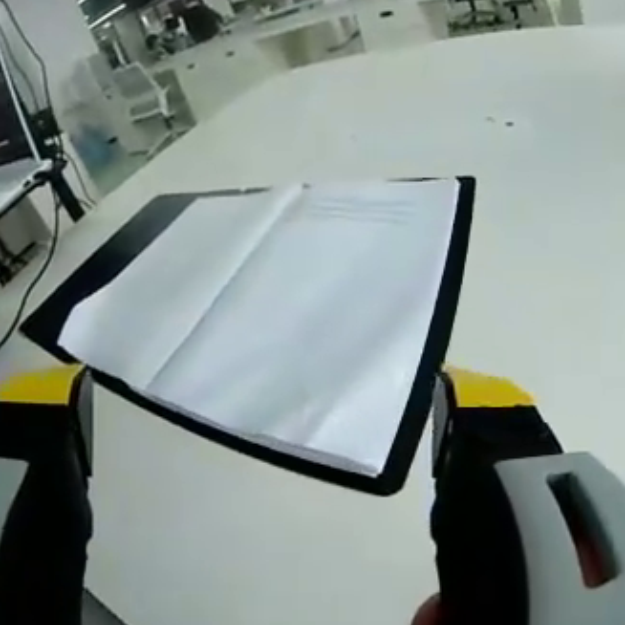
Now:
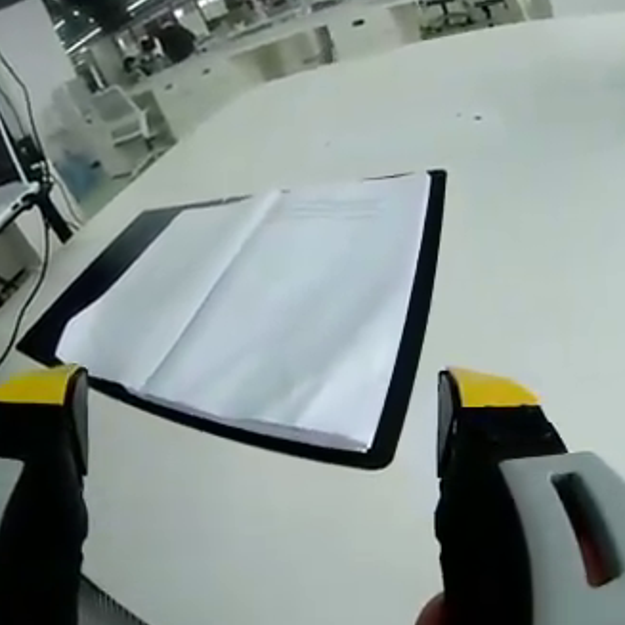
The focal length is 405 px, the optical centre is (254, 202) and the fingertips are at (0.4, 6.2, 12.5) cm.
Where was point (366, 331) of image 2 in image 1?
[387, 345]
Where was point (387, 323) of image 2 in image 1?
[409, 338]
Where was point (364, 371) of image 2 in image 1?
[382, 390]
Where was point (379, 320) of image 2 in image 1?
[401, 333]
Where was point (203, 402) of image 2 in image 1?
[210, 409]
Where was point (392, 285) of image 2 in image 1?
[417, 296]
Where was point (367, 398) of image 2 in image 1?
[384, 419]
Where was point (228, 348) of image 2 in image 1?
[239, 353]
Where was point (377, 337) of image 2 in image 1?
[398, 352]
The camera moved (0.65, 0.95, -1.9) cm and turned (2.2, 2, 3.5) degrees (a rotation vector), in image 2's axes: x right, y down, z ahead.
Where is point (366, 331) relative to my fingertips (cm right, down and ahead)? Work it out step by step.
Same point in image 1: (387, 345)
Lens distortion: too large to triangulate
Depth ≈ 25.9 cm
Right of the camera ≈ 7.6 cm
Down from the camera ≈ 8.8 cm
From the fingertips = (right, down, depth) - fingertips = (7.6, 8.8, 25.9) - (0.4, 6.2, 12.5) = (7.2, 2.6, 13.4) cm
Is that point where the fingertips would close? no
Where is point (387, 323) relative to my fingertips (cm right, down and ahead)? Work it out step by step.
Same point in image 1: (409, 338)
Lens distortion: too large to triangulate
Depth ≈ 25.9 cm
Right of the camera ≈ 9.1 cm
Down from the camera ≈ 8.4 cm
From the fingertips = (right, down, depth) - fingertips = (9.1, 8.4, 25.9) - (0.4, 6.2, 12.5) = (8.7, 2.2, 13.4) cm
Is that point where the fingertips would close? no
